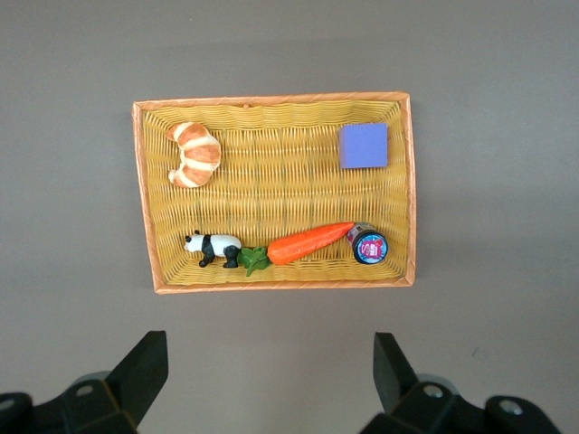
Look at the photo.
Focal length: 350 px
> How far from the camera would you say the spot at 166,210 is? Roughly is fine.
Approximately 56 centimetres
> At what distance from the camera does the spot at 555,65 appear? Roughly is fine.
Approximately 55 centimetres
> Tell me the distance between the spot at 533,221 and the spot at 161,90. Roughly is fine.
Approximately 64 centimetres
> What distance separates the spot at 166,210 from the spot at 475,38? Roughly is fine.
Approximately 55 centimetres
